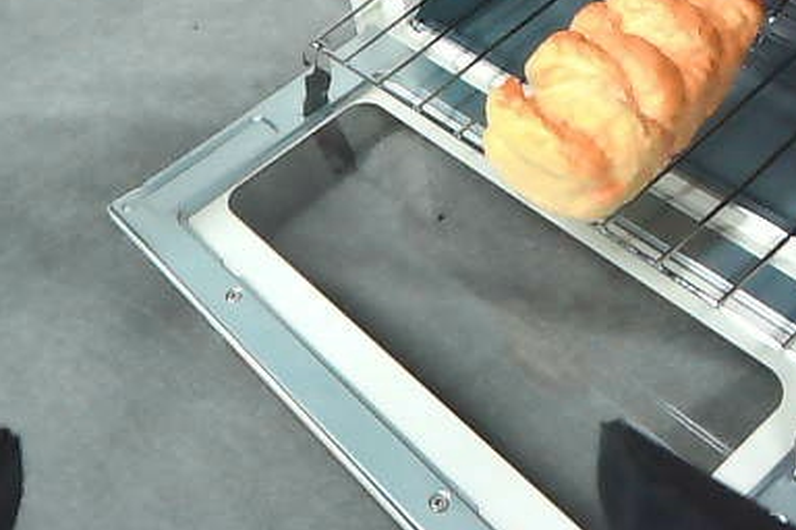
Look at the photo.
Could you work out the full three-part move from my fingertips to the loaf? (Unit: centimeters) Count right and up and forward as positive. [10.0, 0.6, 19.5]
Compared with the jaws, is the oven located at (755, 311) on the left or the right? right
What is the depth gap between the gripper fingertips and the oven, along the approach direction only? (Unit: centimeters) 20.3
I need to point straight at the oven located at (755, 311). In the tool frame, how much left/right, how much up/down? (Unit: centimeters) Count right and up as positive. [16.2, -7.9]
